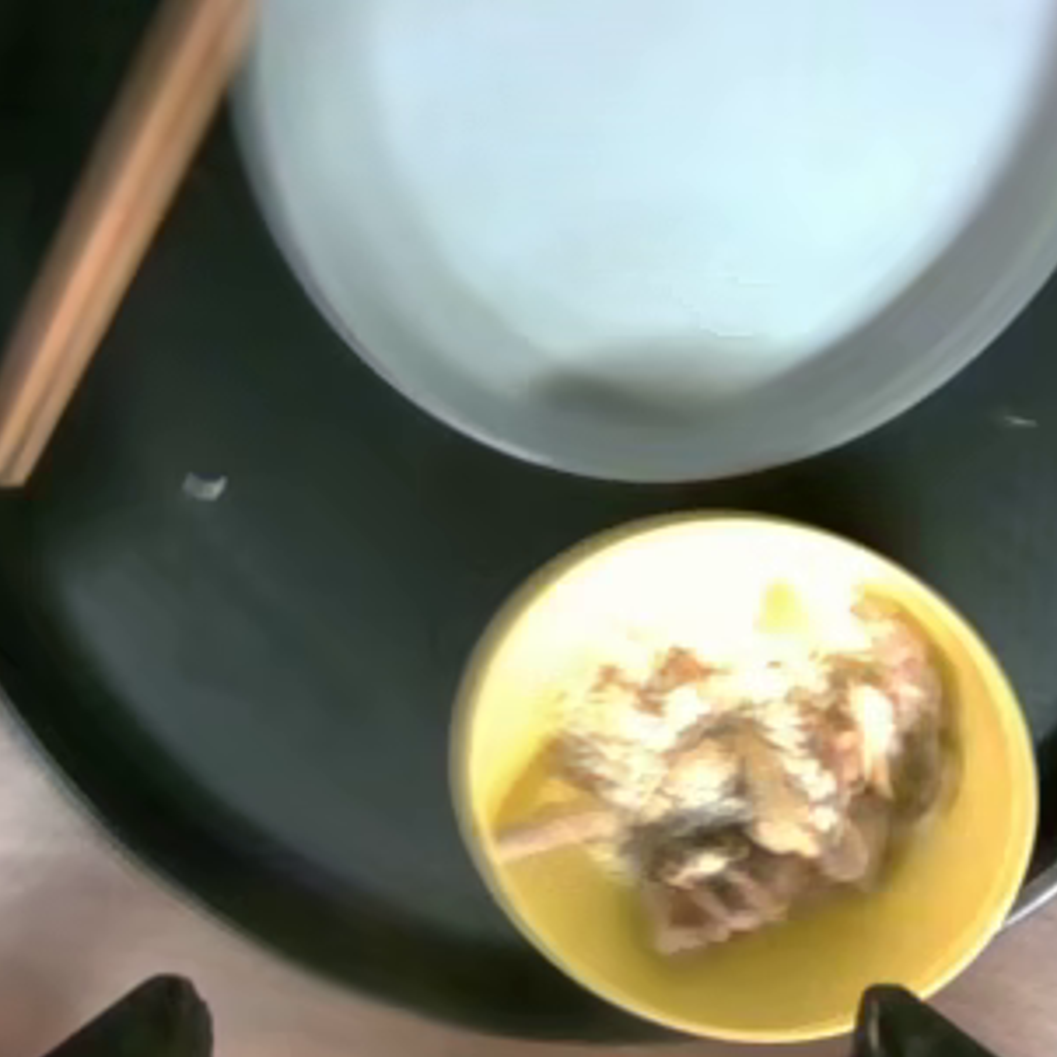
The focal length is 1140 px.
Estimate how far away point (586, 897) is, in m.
0.28
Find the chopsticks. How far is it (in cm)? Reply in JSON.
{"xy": [110, 225], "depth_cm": 30.3}
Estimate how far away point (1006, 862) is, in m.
0.24
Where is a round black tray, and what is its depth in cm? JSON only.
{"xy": [110, 698], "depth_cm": 34.8}
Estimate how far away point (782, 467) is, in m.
0.27
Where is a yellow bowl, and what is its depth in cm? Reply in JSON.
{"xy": [946, 887], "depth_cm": 25.5}
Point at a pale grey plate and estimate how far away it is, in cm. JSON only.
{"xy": [705, 208], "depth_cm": 26.3}
